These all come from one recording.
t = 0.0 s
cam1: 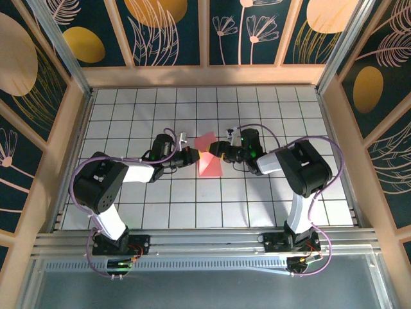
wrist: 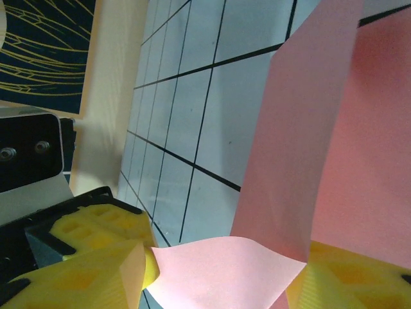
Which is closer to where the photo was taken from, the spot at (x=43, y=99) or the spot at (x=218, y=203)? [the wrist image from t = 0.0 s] The spot at (x=218, y=203)
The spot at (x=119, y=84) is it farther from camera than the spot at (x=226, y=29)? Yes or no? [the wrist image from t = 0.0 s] Yes
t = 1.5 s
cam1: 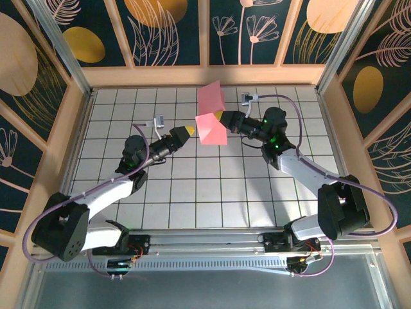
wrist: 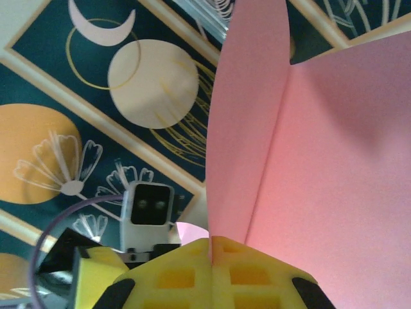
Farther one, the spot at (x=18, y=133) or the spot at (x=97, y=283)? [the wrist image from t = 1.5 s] The spot at (x=18, y=133)
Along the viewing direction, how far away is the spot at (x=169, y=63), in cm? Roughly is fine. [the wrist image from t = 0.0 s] 37 centimetres
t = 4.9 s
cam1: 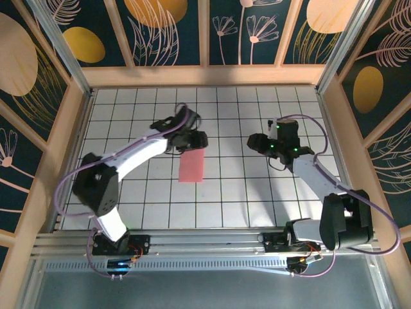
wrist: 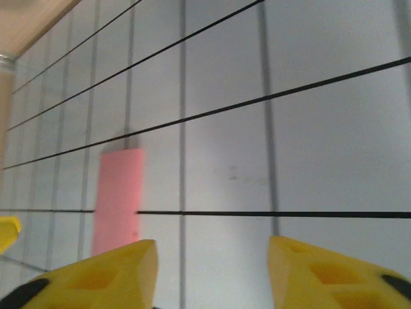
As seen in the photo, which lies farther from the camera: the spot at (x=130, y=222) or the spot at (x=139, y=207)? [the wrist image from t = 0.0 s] The spot at (x=139, y=207)
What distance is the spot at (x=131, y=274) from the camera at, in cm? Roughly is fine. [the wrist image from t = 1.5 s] 7 centimetres
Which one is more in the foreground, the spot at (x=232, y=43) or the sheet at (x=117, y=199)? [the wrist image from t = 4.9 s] The spot at (x=232, y=43)
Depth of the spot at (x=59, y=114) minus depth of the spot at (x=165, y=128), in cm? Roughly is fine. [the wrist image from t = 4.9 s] 18 centimetres
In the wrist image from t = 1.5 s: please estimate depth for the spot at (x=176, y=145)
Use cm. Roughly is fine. 75 centimetres
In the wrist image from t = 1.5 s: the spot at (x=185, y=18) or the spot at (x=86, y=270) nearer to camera The spot at (x=86, y=270)
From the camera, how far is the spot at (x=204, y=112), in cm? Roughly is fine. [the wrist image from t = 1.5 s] 76 centimetres
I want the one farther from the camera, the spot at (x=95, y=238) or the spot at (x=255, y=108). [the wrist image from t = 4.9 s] The spot at (x=95, y=238)
